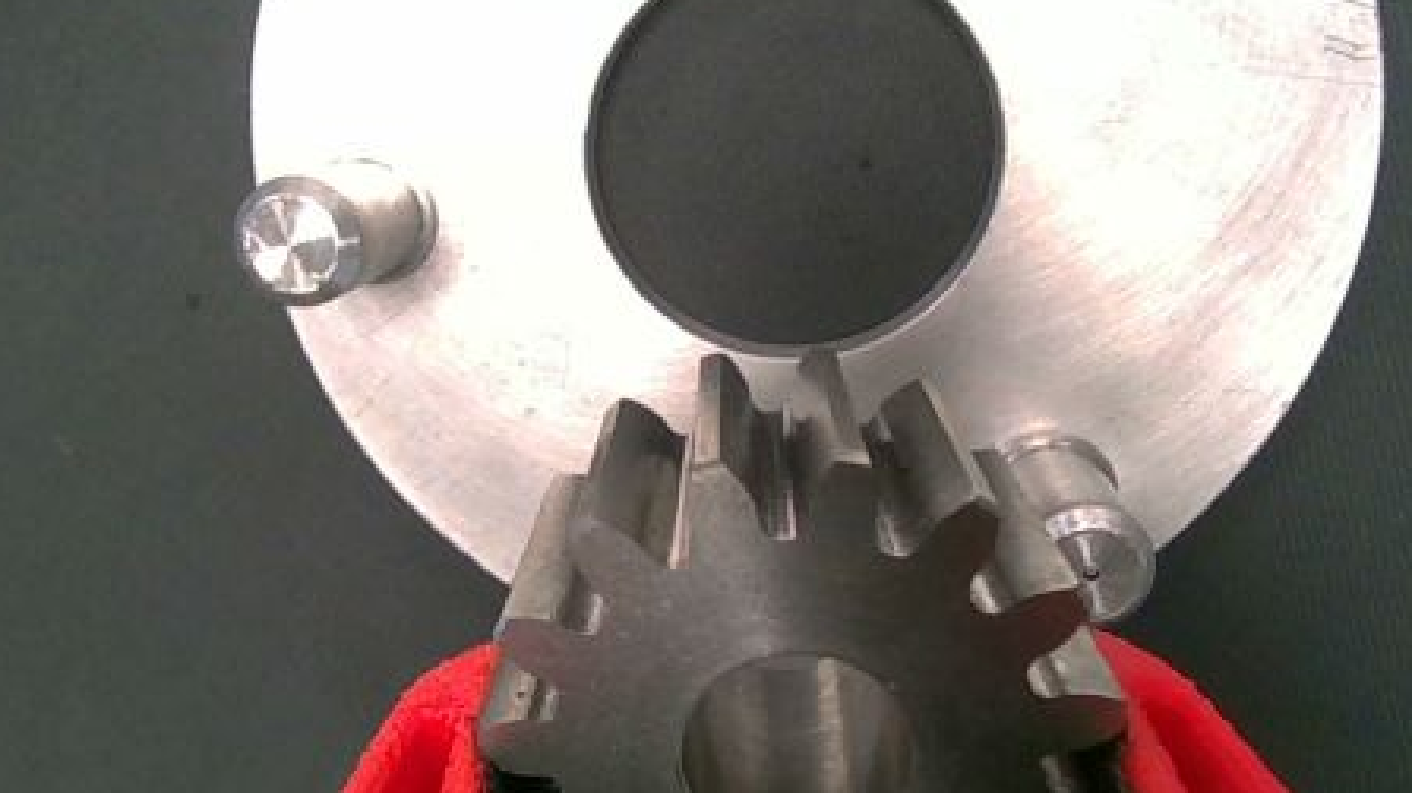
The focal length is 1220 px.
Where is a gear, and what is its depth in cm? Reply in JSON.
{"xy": [816, 712], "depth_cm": 9.1}
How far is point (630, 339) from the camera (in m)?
0.154
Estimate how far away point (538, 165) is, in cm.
15.0
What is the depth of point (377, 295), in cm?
15.5
